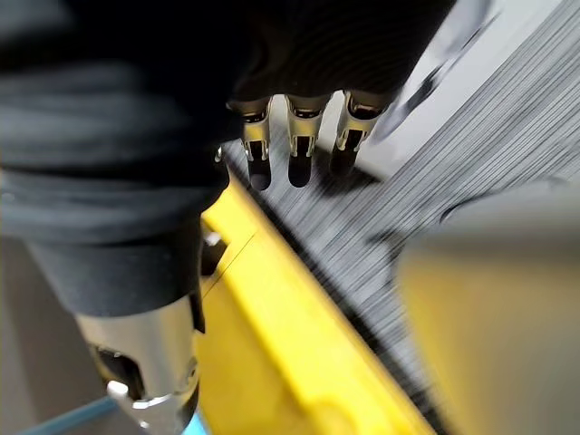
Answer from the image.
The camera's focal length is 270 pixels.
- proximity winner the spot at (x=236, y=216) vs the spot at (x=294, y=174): The spot at (x=294, y=174)
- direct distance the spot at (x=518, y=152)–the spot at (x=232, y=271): 21 inches
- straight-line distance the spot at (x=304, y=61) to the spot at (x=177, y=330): 3 inches
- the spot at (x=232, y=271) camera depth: 21 inches
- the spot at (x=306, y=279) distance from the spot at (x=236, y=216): 7 inches
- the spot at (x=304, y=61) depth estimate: 2 inches
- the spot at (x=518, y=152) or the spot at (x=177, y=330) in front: The spot at (x=177, y=330)
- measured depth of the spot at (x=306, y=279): 20 inches
